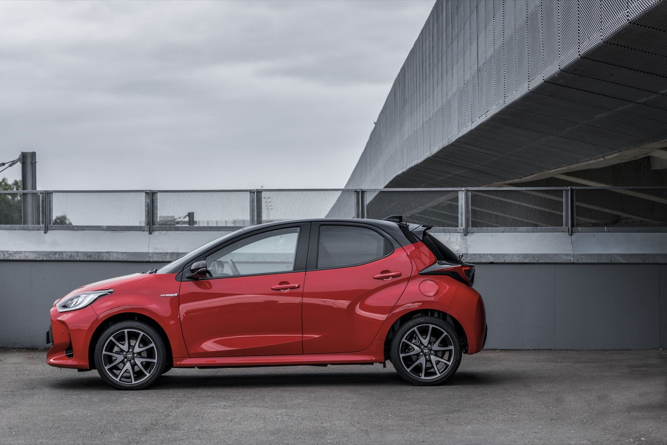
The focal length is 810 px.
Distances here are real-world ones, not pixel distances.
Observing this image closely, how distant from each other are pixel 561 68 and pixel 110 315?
7.70m

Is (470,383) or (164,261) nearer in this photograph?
(470,383)

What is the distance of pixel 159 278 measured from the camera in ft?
25.1

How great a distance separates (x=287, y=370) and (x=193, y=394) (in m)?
1.94

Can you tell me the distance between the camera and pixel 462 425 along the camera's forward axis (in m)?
5.95

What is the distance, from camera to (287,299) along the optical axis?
24.8 ft

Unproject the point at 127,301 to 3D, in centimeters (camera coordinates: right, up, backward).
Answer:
(-191, -73, -753)

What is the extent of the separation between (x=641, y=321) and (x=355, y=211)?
13.9ft

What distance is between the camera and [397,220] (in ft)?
26.7

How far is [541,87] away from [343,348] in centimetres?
759

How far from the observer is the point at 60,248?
11.7m

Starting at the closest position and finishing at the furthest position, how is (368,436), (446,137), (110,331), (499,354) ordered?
(368,436), (110,331), (499,354), (446,137)

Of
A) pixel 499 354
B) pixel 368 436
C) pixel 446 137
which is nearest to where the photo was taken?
pixel 368 436

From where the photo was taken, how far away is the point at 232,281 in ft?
25.0

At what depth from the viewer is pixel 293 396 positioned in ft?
23.7

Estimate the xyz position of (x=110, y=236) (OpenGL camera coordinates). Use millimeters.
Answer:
(-3244, -204, -11820)

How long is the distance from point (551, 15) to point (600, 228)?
3662 mm

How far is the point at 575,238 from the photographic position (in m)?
11.5

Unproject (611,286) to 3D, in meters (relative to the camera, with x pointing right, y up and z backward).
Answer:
(3.83, -0.88, -11.20)

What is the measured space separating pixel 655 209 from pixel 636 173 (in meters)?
11.1

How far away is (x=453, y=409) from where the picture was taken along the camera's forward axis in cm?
657

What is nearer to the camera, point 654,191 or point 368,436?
point 368,436

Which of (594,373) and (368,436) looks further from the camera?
(594,373)
